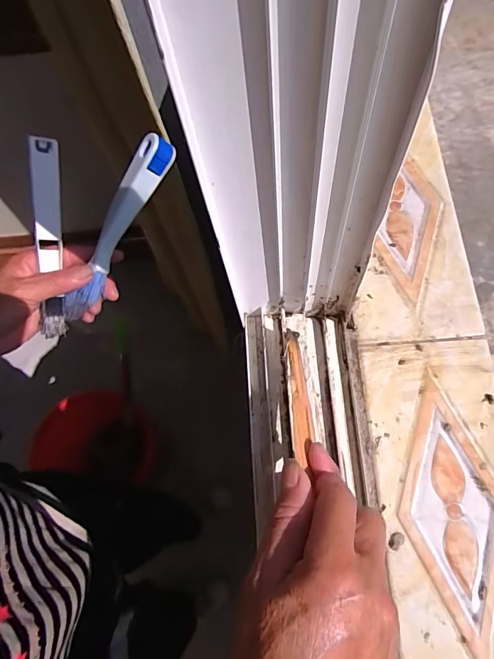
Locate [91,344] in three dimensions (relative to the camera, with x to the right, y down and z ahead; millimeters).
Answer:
(-536, 57, 1431)

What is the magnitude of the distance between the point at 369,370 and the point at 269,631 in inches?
7.13

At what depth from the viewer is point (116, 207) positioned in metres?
0.344

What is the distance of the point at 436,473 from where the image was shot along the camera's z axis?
0.252m

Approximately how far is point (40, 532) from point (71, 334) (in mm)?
1168

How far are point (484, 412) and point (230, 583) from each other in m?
1.058

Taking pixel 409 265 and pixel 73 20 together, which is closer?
pixel 409 265

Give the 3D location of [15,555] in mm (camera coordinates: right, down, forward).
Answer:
(-158, 156, 277)

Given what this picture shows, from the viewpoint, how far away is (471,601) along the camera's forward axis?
225mm

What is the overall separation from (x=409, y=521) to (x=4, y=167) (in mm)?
1144

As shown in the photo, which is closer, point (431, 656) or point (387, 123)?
point (387, 123)

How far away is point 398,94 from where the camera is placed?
13.9cm

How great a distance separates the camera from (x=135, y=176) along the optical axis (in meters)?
0.329

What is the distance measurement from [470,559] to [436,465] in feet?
0.195

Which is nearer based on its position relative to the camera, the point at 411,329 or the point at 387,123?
the point at 387,123

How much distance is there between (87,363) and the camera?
4.571 feet

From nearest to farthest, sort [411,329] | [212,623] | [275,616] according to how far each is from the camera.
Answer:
[275,616] < [411,329] < [212,623]

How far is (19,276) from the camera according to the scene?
0.341 m

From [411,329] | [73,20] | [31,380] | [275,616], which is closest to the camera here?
[275,616]

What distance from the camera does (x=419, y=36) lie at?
0.117 metres

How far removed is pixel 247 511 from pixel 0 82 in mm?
1184

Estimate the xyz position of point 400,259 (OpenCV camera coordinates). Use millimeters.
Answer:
(123, -55, 309)

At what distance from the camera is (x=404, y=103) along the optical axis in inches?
5.48
